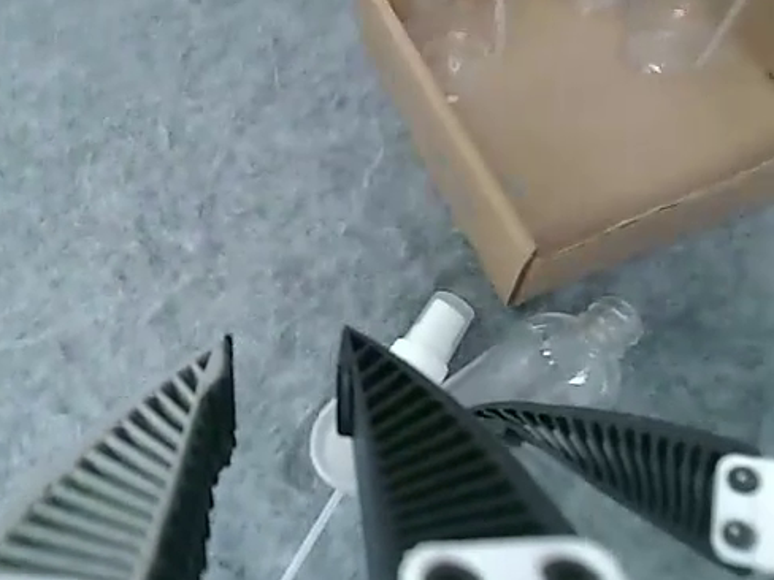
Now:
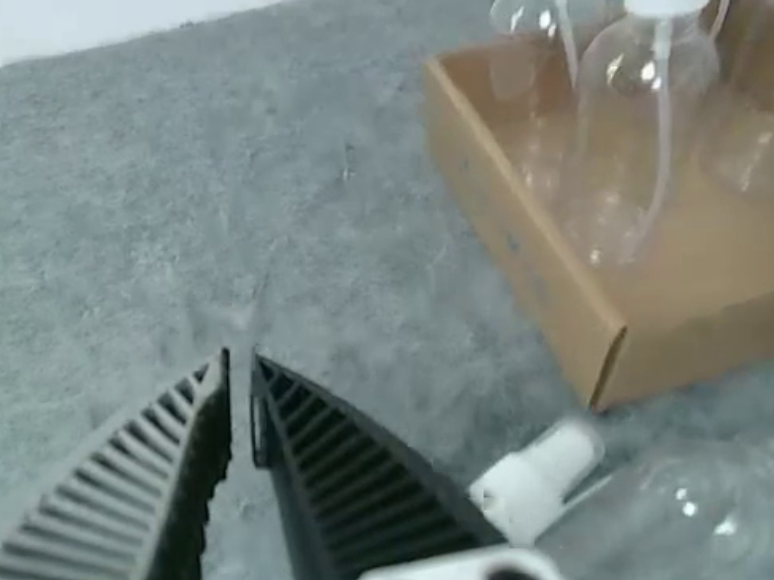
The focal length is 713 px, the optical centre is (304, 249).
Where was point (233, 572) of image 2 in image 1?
hidden
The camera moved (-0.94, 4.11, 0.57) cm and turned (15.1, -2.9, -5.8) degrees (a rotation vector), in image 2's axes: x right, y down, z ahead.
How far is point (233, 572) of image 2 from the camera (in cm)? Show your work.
Same point in image 1: hidden, so can't triangulate
Estimated depth ≈ 21.7 cm
